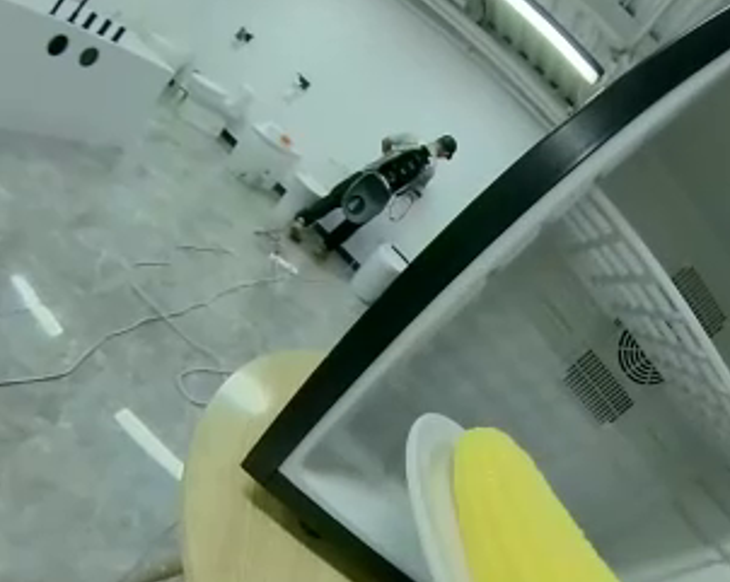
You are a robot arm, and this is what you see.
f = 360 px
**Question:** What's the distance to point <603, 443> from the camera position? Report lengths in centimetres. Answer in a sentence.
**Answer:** Relative to the camera, point <603, 443> sits at a depth of 33.9 centimetres.

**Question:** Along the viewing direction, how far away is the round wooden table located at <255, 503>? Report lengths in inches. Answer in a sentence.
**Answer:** From the viewpoint of this photo, the round wooden table located at <255, 503> is 9.5 inches away.

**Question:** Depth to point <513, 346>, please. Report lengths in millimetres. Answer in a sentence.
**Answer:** The z-distance from the camera to point <513, 346> is 372 millimetres.

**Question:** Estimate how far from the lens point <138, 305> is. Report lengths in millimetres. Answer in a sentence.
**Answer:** Along the camera's viewing axis, point <138, 305> is 1420 millimetres out.

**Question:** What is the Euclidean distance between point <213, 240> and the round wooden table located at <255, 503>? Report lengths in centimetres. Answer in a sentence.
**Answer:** The estimated distance from the round wooden table located at <255, 503> to point <213, 240> is 226.9 centimetres.

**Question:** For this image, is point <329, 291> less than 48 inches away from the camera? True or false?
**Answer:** False.

